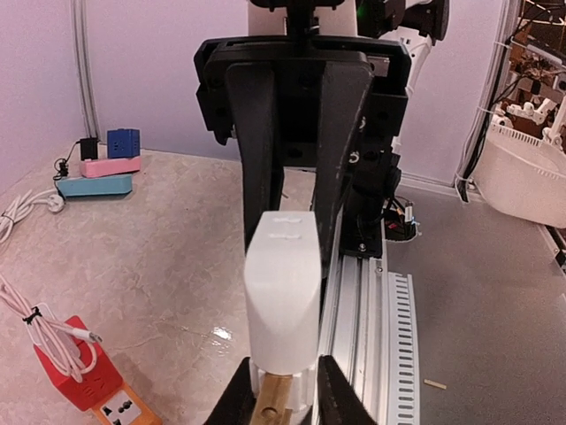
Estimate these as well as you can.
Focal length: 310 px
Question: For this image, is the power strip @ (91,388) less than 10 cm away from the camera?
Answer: No.

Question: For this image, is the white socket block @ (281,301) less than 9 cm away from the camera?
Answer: Yes.

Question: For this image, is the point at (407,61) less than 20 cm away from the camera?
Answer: Yes.

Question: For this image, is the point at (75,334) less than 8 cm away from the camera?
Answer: No.

